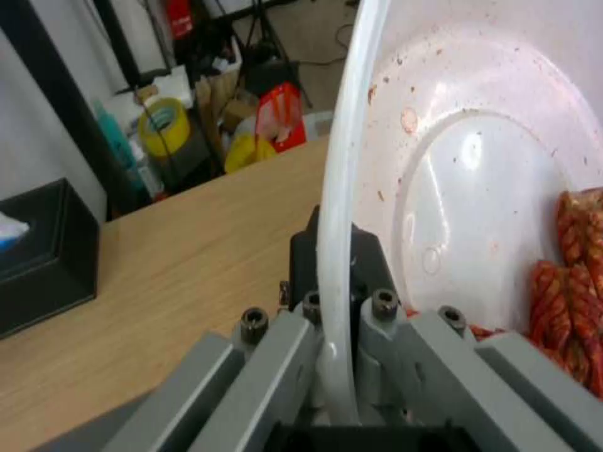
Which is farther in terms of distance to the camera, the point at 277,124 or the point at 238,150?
the point at 277,124

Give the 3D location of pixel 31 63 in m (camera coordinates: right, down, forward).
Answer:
(-0.428, -0.197, 0.480)

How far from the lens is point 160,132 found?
0.75 metres

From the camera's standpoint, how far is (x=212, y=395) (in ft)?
0.26

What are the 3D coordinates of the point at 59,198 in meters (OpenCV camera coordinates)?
(-0.368, -0.036, 0.463)

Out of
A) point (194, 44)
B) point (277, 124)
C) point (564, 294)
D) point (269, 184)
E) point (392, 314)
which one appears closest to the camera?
point (392, 314)

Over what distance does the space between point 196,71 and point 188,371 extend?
6.063 ft

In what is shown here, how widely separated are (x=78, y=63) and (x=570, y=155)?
39.22 inches

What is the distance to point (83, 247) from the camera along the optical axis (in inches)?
19.02

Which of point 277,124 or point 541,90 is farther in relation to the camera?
point 277,124

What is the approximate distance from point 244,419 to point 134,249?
0.53m

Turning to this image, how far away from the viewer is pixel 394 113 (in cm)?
17.9

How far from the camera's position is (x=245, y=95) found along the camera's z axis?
1.70 meters

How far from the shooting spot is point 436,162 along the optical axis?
18.7 cm

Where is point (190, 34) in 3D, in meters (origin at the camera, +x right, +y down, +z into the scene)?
(-0.685, -0.907, 1.880)

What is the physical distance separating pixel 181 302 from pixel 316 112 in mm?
1522

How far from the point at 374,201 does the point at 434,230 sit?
4.4cm

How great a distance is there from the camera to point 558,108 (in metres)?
0.20

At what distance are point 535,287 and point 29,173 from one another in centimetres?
71.1

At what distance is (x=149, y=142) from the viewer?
2.558ft

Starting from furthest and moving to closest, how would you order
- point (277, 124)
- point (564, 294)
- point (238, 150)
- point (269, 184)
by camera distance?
point (277, 124), point (238, 150), point (269, 184), point (564, 294)

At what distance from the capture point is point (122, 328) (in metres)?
0.46
